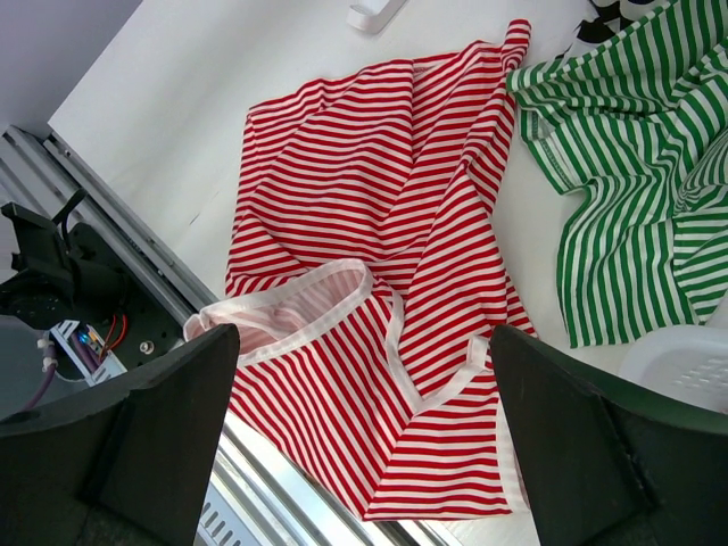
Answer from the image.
Q: lateral offset of the white basket at pixel (678, 361) from the end effector's fingertips.
The left-right offset of the white basket at pixel (678, 361) with respect to the end effector is 18.1 cm right.
Sideways distance, fingertips to the green-and-white striped garment at pixel (626, 120)?
Taken left-right from the claw, the green-and-white striped garment at pixel (626, 120) is located 20.8 cm right.
The green-and-white striped garment at pixel (626, 120) — how far ahead of the fingertips along the approach axis?
For the fingertips to be even with the green-and-white striped garment at pixel (626, 120), the arm must advance 24.0 cm.
Along the tool's pointing axis, how far past the tip is the white basket at pixel (678, 361)?
The approach-axis offset between the TCP and the white basket at pixel (678, 361) is 4.5 cm.
